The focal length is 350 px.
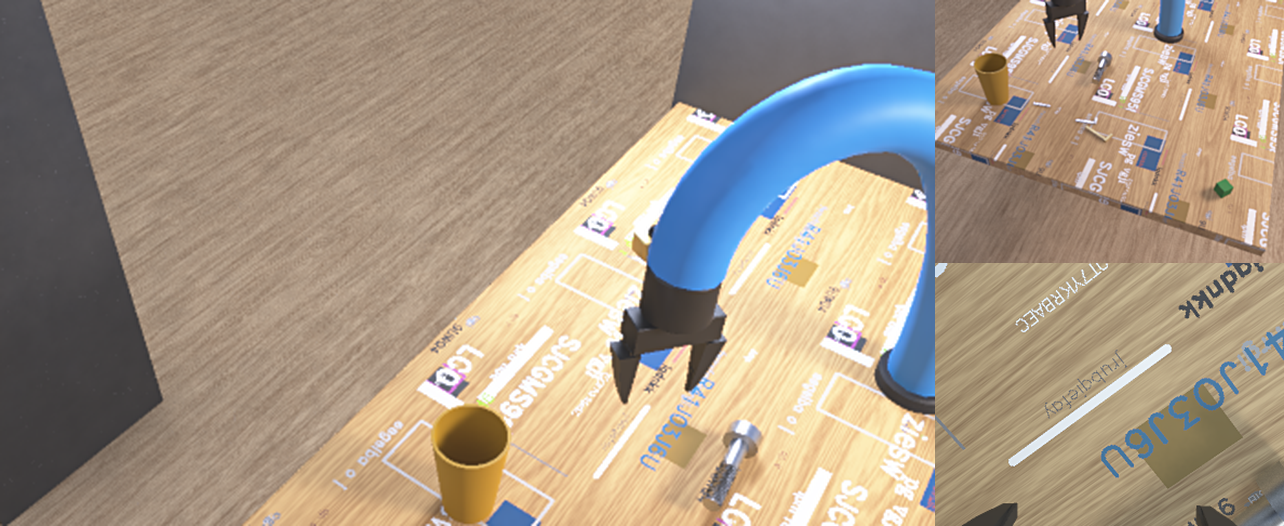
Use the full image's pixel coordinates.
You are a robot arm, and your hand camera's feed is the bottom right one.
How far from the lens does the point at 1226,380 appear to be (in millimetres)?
200

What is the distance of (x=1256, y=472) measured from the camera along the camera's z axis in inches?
8.49

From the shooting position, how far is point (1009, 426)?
0.22 m

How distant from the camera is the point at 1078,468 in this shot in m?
0.23

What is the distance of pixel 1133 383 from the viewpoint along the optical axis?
0.21m

